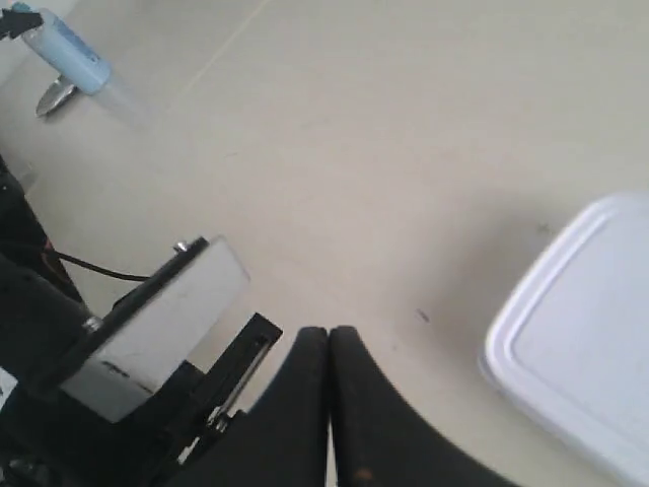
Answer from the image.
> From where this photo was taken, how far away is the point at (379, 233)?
Roughly 43.8 centimeters
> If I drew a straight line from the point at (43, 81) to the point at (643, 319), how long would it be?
Roughly 161.7 centimeters
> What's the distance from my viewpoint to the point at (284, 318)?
Roughly 44.5 centimeters
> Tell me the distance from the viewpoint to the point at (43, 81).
Roughly 146.0 centimeters
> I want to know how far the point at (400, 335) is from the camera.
Roughly 36.9 centimeters
